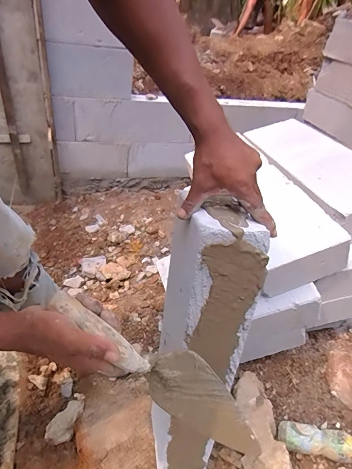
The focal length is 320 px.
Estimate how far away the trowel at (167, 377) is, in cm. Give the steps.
Endpoints: (63, 291), (249, 455)
Actual span: about 30.9 cm
Apparent span = sqrt((249 - 63)^2 + (455 - 291)^2) = 248 px
Depth = focal length * actual span / apparent span = 320 * 30.9 / 248 = 39.9 cm
